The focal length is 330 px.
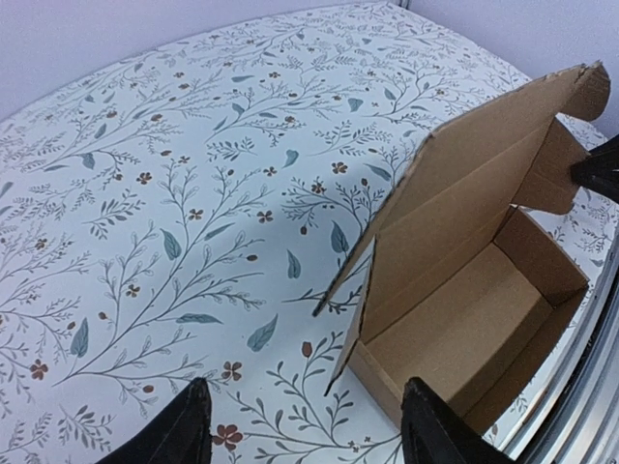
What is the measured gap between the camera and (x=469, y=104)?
42.2 cm

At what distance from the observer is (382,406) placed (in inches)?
7.65

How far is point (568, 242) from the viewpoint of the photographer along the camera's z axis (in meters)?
0.288

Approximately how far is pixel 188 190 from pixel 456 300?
0.839 feet

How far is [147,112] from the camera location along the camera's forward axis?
14.55 inches

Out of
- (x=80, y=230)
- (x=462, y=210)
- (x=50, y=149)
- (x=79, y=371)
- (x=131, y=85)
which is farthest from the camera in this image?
(x=131, y=85)

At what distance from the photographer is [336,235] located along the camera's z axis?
27.7 centimetres

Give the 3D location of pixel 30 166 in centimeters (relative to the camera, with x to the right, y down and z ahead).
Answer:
(-35.0, -7.6, 31.2)

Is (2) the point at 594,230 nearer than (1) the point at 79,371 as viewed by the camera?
No

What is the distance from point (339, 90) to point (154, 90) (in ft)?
0.844

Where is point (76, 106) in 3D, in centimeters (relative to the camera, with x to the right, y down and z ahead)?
(-33.9, -17.7, 38.3)

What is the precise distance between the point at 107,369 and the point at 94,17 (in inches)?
20.41

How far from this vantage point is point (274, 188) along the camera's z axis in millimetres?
304

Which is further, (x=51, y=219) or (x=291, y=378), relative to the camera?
(x=51, y=219)

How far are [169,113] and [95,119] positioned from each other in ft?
0.371

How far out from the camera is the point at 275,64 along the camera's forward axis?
44.7 cm

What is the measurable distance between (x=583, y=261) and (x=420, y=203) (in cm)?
30.6

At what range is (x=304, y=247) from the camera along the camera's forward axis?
26.8 centimetres

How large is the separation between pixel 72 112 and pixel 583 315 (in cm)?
67.7

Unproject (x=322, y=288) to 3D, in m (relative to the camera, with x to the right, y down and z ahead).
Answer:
(0.012, 0.047, 0.248)

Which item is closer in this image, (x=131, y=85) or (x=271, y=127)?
(x=271, y=127)

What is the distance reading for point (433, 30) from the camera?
604mm

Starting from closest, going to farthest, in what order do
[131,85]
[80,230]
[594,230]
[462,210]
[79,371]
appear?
[462,210] → [79,371] → [80,230] → [594,230] → [131,85]
